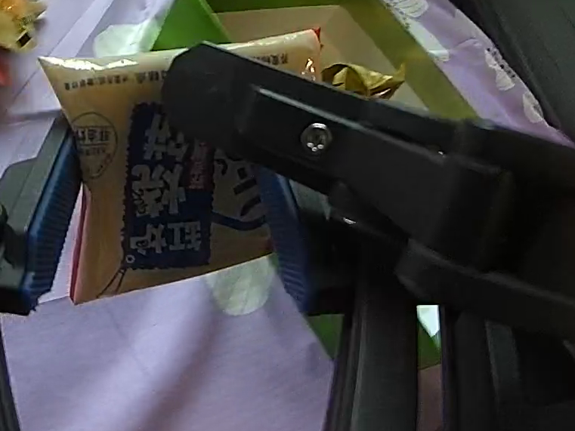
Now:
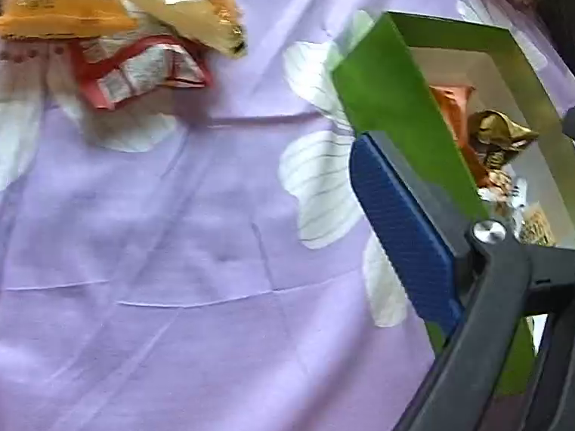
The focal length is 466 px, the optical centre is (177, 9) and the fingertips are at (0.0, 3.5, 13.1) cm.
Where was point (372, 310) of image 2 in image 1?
[218, 298]
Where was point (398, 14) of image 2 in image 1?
out of view
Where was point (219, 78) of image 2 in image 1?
[18, 74]
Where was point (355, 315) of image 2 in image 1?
[197, 305]
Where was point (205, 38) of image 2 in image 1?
out of view
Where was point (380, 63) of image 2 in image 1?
[193, 33]
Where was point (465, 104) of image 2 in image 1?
[315, 61]
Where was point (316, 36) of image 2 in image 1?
[134, 17]
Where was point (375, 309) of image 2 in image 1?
[221, 297]
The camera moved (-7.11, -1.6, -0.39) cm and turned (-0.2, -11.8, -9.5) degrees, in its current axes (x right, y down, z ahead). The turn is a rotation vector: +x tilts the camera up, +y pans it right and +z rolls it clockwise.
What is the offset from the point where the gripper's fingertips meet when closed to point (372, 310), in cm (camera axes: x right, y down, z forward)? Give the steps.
Match in image 1: (218, 298)
Lens distortion: too large to triangulate
Estimated depth ≈ 20.5 cm
Right of the camera ≈ 11.1 cm
Down from the camera ≈ 17.0 cm
From the fingertips = (right, down, depth) - fingertips = (11.1, 17.0, 20.5) - (0.0, 3.5, 13.1) = (11.1, 13.5, 7.4) cm
Between the fingers? no
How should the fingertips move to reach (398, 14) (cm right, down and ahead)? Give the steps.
Match in image 1: out of view, so can't triangulate
Estimated depth ≈ 29.4 cm
Right of the camera ≈ 15.2 cm
Down from the camera ≈ 0.4 cm
From the fingertips = (right, down, depth) - fingertips = (15.2, 0.4, 29.4) - (0.0, 3.5, 13.1) = (15.2, -3.1, 16.3) cm
Between the fingers? no
